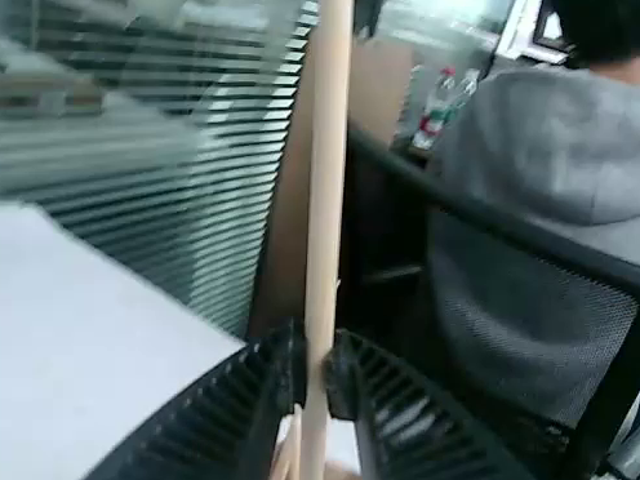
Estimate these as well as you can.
Estimate the distance that separates pixel x=158, y=174 and the chopstick @ x=330, y=138.
A) 89.4 centimetres
B) 397.8 centimetres
C) 188.6 centimetres
A
Camera distance of pixel x=176, y=256?
A) 23.7 centimetres
B) 11.2 centimetres
C) 50.3 centimetres
D) 106.7 centimetres
D
Identify whichever of the chopstick @ x=330, y=138 and pixel x=198, y=350 lies farther from the camera.
A) the chopstick @ x=330, y=138
B) pixel x=198, y=350
B
Estimate the distance between the camera and pixel x=480, y=223.
A) 14.0 centimetres
B) 66.7 centimetres
C) 30.5 centimetres
D) 6.4 centimetres
B
In terms of depth, which comes first from the camera: pixel x=22, y=395 or pixel x=158, y=174?
A) pixel x=22, y=395
B) pixel x=158, y=174
A
What is the distance between the camera and pixel x=78, y=324?
A) 57.7 centimetres
B) 27.5 centimetres
C) 6.3 centimetres
D) 13.2 centimetres
A
Tell me if pixel x=151, y=142 is nearer to the camera than 230 centimetres.
A) Yes
B) No
A
How much is the distance from pixel x=78, y=324 to pixel x=151, y=142?
A) 79.2 centimetres
B) 43.1 centimetres
B
